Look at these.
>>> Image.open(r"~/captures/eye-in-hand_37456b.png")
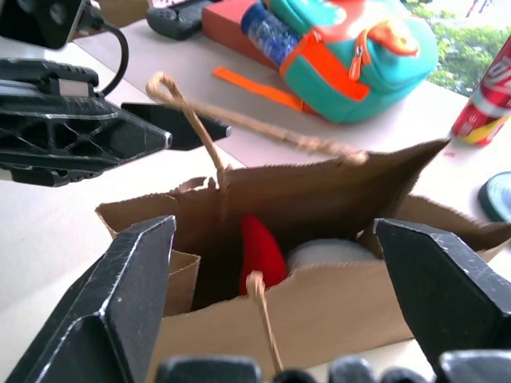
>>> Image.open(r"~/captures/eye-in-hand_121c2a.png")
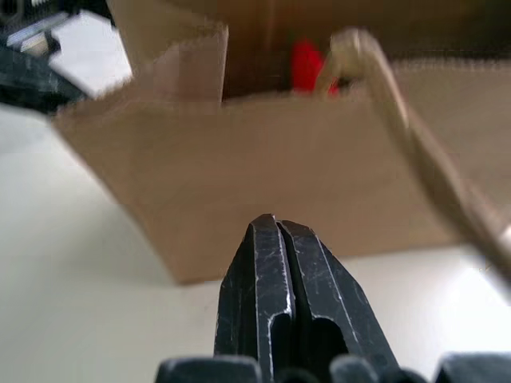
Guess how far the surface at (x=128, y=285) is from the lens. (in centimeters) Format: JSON {"answer_cm": 18}
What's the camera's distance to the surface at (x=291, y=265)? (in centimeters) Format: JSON {"answer_cm": 7}
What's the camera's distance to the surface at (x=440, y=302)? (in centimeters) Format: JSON {"answer_cm": 18}
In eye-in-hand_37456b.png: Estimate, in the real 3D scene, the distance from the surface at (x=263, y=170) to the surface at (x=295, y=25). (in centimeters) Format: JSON {"answer_cm": 33}
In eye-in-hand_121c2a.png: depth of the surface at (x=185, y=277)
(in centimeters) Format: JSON {"answer_cm": 18}
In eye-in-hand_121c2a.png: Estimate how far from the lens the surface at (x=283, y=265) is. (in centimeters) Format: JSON {"answer_cm": 7}
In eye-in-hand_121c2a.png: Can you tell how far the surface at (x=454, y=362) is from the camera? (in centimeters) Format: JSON {"answer_cm": 5}
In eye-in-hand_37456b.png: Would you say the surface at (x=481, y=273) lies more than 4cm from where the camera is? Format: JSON {"answer": true}
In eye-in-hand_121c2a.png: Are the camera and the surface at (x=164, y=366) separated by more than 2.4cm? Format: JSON {"answer": true}
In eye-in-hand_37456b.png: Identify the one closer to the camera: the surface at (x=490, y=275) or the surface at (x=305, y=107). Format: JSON {"answer": "surface at (x=490, y=275)"}
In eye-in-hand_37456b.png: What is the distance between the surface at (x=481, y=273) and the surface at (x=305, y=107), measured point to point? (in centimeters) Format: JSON {"answer_cm": 43}
